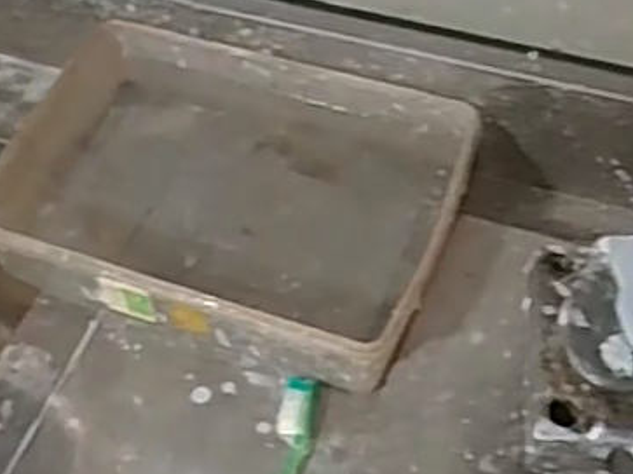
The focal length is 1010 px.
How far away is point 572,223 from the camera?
0.65 m

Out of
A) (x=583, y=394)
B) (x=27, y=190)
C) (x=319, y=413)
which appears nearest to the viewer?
(x=583, y=394)

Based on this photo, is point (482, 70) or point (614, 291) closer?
point (614, 291)

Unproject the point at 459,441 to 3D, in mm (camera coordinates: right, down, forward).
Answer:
(78, 112, 549)

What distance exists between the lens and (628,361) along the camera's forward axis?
1.593 feet

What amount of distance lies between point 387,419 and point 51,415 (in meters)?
0.20

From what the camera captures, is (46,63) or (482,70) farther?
(46,63)

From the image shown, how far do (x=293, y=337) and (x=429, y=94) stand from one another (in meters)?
0.18

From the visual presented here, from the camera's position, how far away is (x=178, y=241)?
0.63m

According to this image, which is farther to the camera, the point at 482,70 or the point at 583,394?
the point at 482,70

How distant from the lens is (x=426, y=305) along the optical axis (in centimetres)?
60.7

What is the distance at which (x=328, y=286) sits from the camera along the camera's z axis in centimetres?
61.8

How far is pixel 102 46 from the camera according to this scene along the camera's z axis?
0.69 m

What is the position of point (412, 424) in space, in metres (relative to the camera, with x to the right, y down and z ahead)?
(0.053, 0.104, 0.556)

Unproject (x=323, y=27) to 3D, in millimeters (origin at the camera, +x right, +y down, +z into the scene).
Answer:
(4, -131, 638)

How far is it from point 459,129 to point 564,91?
0.07 metres

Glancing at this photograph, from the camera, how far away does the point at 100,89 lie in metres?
0.69

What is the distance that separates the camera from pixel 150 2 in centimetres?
67.7

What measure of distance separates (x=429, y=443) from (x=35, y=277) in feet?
0.88

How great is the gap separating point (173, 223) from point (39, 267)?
89mm

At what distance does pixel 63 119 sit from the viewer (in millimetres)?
665

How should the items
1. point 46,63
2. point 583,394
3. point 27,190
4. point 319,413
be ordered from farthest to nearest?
point 46,63 > point 27,190 > point 319,413 > point 583,394

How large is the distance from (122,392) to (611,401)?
282 mm
